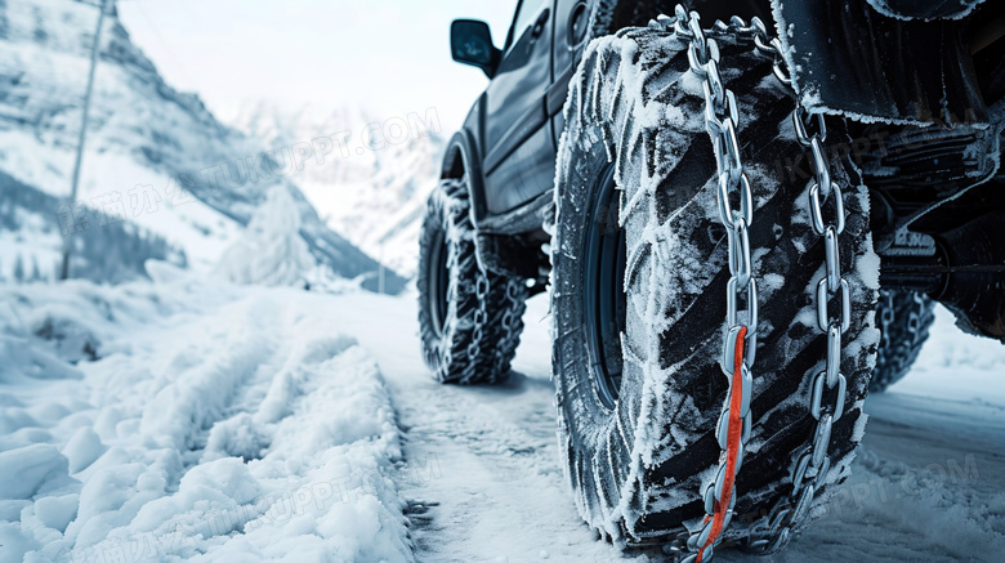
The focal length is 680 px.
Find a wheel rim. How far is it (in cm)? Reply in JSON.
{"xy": [606, 290], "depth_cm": 120.2}
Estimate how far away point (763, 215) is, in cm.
81.7
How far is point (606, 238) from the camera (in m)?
1.19
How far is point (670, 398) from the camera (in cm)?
82.6
